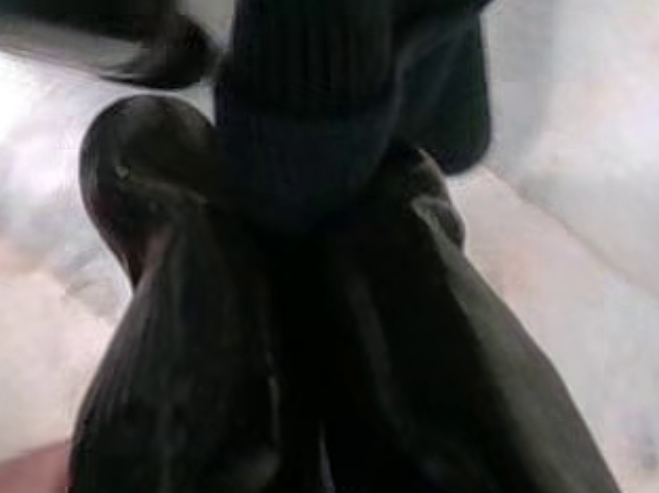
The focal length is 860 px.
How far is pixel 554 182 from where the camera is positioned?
0.756 meters

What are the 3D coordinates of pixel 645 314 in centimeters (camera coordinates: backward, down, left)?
(-78.0, 6.0, -27.0)

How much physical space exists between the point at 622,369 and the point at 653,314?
5.5 cm

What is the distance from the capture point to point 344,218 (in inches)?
2.84

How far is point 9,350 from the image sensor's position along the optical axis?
0.747 m

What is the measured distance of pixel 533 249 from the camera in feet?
2.515

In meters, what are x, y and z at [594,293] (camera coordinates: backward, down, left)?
(-0.776, 0.042, -0.227)

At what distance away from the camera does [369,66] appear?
0.223 feet

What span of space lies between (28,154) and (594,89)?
0.482m

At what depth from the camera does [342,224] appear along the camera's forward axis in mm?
72

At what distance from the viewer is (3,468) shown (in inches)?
28.89

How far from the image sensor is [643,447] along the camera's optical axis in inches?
31.70

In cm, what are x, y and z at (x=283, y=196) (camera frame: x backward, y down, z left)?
(-7.2, -0.4, 0.4)

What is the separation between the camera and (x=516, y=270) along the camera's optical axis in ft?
2.526
